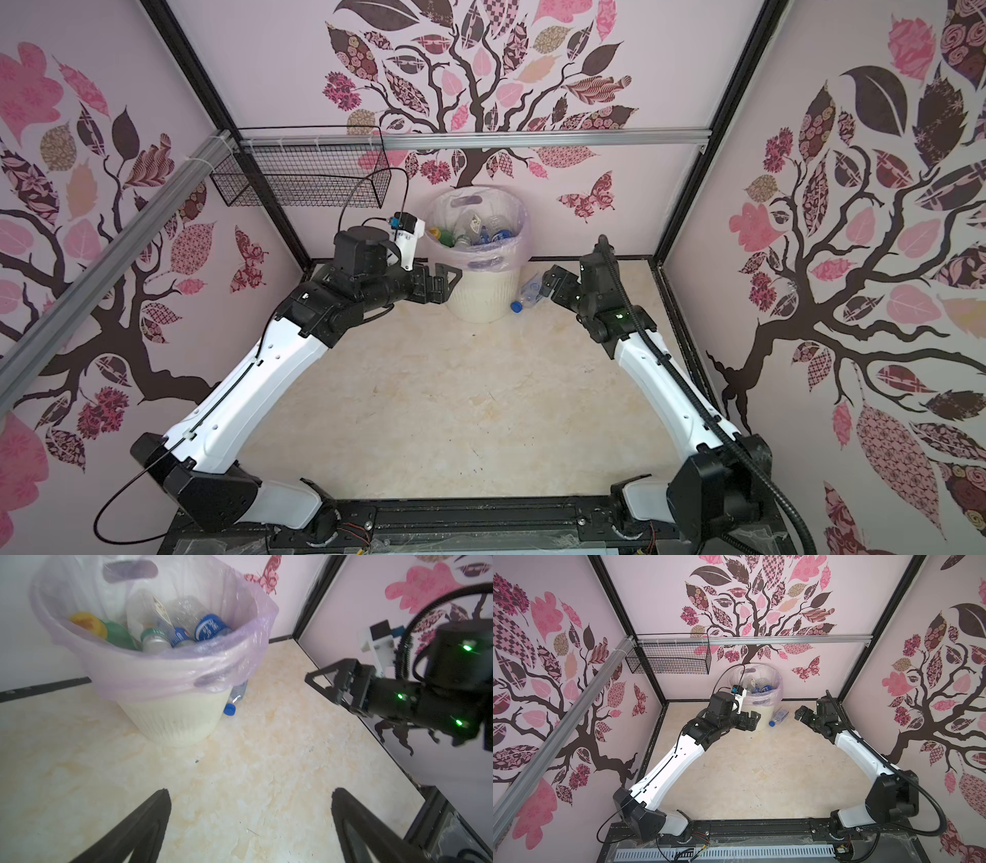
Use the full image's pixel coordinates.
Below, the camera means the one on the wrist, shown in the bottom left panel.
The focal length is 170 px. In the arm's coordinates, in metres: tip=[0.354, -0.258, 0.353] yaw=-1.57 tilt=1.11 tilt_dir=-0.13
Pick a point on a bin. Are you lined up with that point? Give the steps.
Bin: pixel (176, 720)
Where the gripper would land, going straight down: (208, 826)
Gap right in the picture ≈ -0.079 m
Gap up in the picture ≈ 0.132 m
Picture right, in the arm's axes = (cos(yaw), sin(yaw)) = (cos(-1.57), sin(-1.57)) = (0.001, -1.000)
Picture up, in the arm's axes = (-sin(yaw), cos(yaw)) = (1.000, 0.001)
Move = gap right × picture right + gap up × picture up = -0.079 × (0.001, -1.000) + 0.132 × (1.000, 0.001) = (0.132, 0.079) m
Goal = tip + move = (0.354, -0.258) + (0.132, 0.079) = (0.486, -0.179) m
Distance to move = √(0.132² + 0.079²) = 0.154 m
Lined up (within 0.02 m)? 0.154 ≥ 0.02, so no
